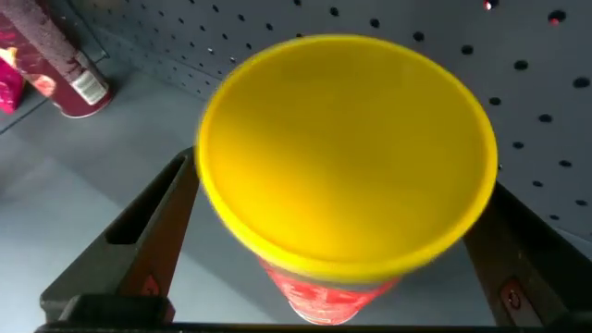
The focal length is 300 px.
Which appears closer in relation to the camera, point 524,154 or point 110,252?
point 110,252

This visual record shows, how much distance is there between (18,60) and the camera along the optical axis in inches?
11.34

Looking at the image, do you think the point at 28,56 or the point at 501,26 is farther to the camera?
the point at 28,56

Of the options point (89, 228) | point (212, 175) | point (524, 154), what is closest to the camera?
point (212, 175)

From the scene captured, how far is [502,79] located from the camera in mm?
160

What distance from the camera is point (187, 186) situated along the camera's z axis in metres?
0.102

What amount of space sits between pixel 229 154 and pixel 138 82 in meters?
0.388

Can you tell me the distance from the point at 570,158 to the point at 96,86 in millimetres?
433

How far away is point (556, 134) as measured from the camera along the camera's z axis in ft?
0.543

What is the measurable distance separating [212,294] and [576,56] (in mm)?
271

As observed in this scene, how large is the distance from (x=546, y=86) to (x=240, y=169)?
0.167 metres

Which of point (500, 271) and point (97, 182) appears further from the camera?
point (97, 182)

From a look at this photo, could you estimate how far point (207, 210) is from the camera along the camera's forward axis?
28.7cm

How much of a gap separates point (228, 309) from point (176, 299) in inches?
1.76

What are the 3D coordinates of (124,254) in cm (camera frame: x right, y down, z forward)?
(-4.1, 2.1, 7.3)

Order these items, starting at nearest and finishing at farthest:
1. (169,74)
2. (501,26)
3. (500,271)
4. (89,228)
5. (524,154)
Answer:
(500,271)
(501,26)
(524,154)
(89,228)
(169,74)

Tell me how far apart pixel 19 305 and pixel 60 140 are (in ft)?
0.581

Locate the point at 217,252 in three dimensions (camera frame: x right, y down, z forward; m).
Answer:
(-0.068, 0.074, 0.266)

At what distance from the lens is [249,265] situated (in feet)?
0.847

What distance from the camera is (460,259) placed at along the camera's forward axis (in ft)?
0.831

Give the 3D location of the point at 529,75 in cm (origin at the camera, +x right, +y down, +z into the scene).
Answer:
(11.8, -4.6, 15.1)

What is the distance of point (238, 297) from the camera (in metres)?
0.246

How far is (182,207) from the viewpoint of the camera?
9.9cm
